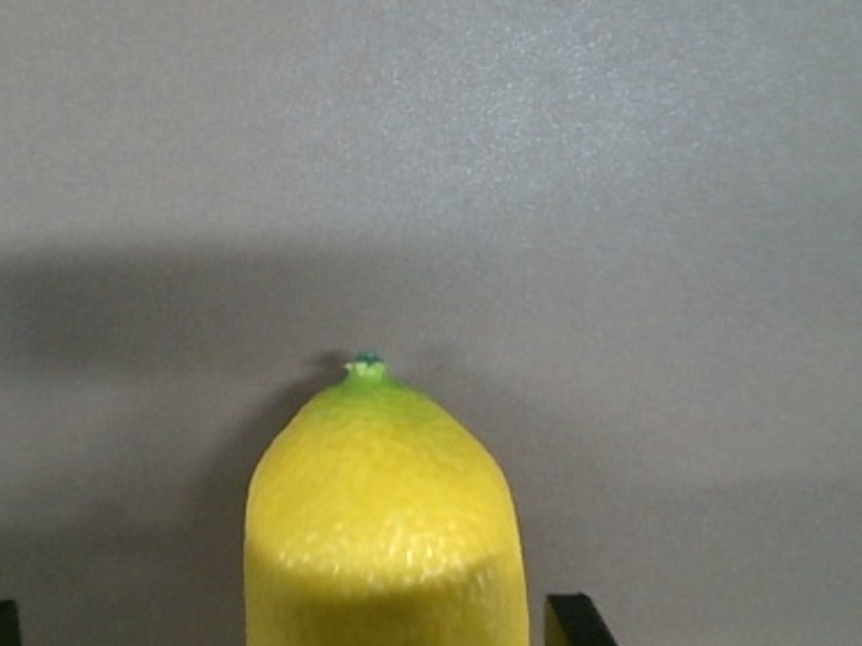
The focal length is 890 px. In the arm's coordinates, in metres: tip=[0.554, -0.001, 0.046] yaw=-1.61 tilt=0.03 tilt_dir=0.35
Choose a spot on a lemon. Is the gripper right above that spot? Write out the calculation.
Lemon: at (387, 587)
Spot straight below the gripper: (284, 610)
Gap right in the picture ≈ 0.019 m
Gap up in the picture ≈ 0.009 m
Picture right, in the arm's axes = (cos(yaw), sin(yaw)) = (cos(-1.61), sin(-1.61)) = (-0.039, -0.999)
Picture up, in the arm's axes = (-sin(yaw), cos(yaw)) = (0.999, -0.039)
Move = gap right · picture right + gap up · picture up = 0.019 · (-0.039, -0.999) + 0.009 · (0.999, -0.039) = (0.008, -0.019) m
Target = tip + move = (0.554, -0.001) + (0.008, -0.019) = (0.562, -0.020) m
Distance to move = √(0.008² + (-0.019)²) = 0.021 m
Lined up (within 0.02 m)? 0.021 ≥ 0.02, so no
